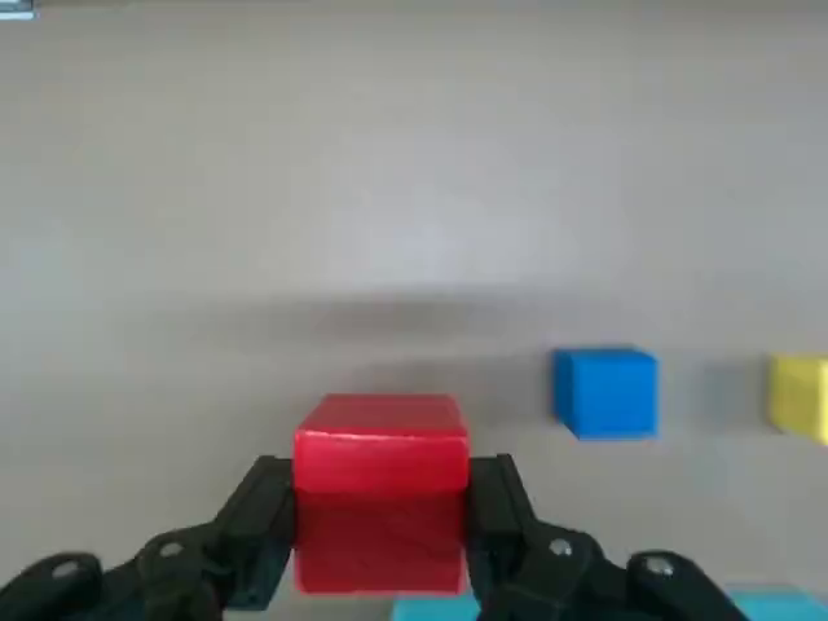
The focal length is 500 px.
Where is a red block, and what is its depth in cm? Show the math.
Pixel: (381, 489)
Opposite edges: (295, 494), (463, 494)
Span in the image = 463 - 295 = 168 px
Physical span: about 4.2 cm
Depth = focal length * physical span / span in the image = 500 * 4.2 / 168 = 12.5 cm
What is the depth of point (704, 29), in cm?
32.5
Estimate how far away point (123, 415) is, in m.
0.343
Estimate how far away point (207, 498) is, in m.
0.349
